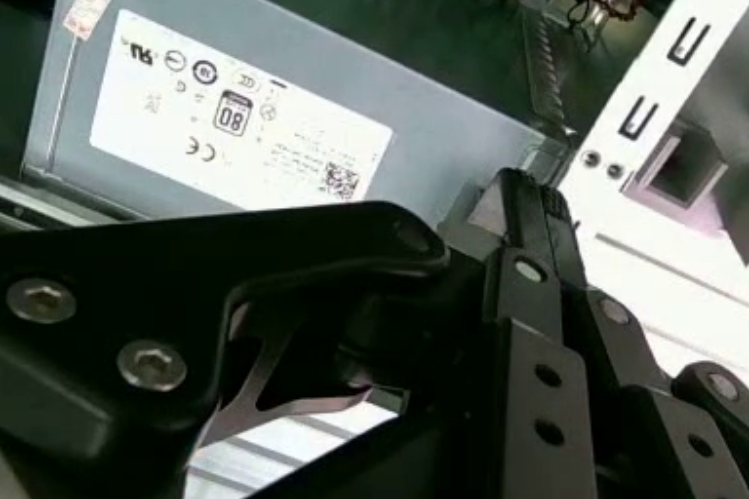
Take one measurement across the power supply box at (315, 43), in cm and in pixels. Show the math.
Actual size: about 16.7 cm
Opposite edges: (50, 39), (551, 48)
Apparent size = sqrt((551 - 50)^2 + (48 - 39)^2) = 501 px
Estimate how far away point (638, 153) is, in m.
0.198
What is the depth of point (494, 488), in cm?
7.2
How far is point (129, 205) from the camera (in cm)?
22.8
